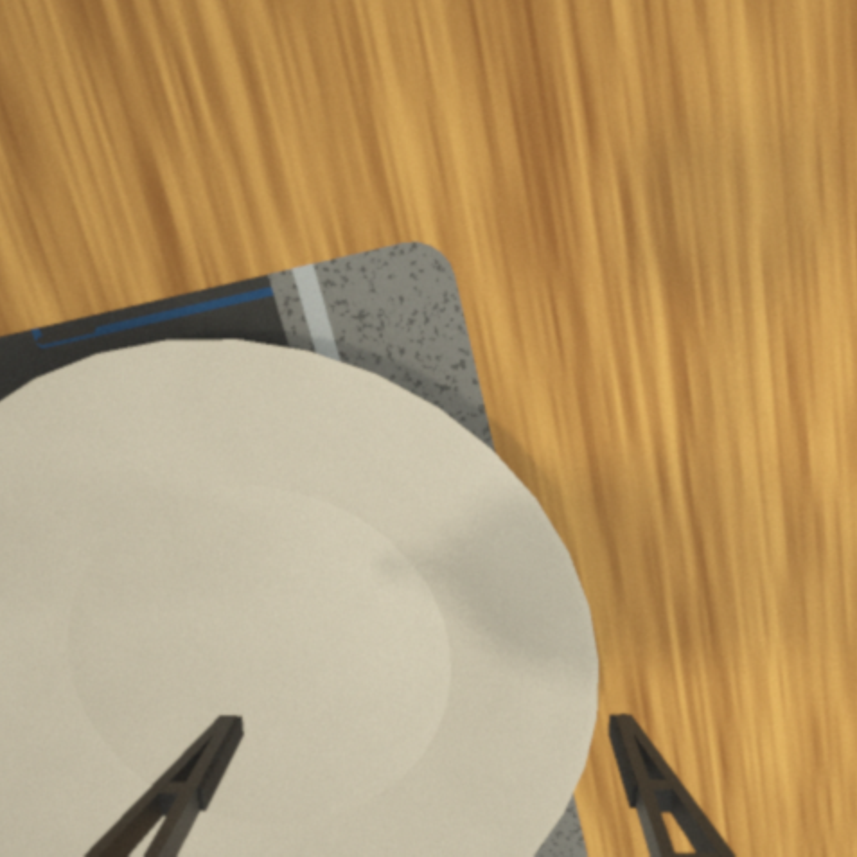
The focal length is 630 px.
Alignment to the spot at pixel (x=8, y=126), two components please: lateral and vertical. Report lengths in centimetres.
left 13.3 cm and up 14.6 cm
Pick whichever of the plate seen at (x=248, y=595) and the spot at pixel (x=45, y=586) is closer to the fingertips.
the plate seen at (x=248, y=595)
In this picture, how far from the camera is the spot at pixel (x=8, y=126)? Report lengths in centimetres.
19.5 cm
